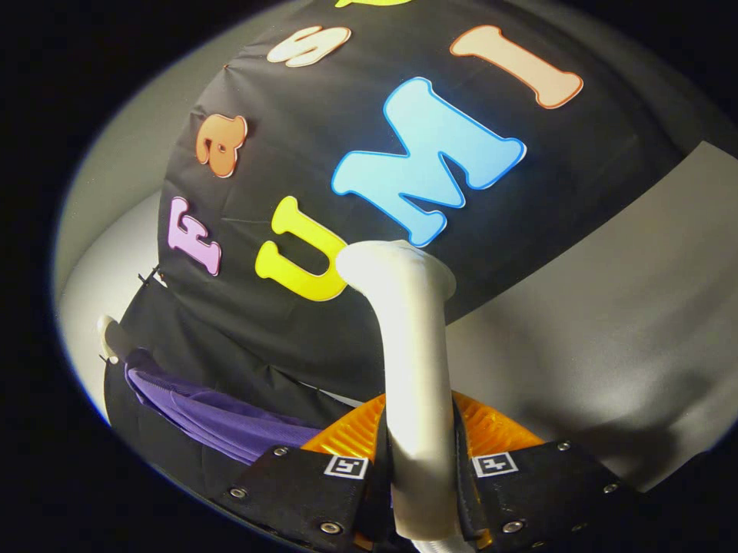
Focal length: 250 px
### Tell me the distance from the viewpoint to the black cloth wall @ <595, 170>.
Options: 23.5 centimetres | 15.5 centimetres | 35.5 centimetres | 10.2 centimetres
35.5 centimetres

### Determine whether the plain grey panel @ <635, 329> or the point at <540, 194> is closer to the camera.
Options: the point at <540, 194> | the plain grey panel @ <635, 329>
the plain grey panel @ <635, 329>

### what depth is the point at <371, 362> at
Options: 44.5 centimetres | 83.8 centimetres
83.8 centimetres

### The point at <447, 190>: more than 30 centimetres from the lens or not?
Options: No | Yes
Yes

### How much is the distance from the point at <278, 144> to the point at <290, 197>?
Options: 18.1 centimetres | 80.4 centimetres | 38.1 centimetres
18.1 centimetres

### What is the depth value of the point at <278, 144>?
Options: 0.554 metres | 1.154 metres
0.554 metres

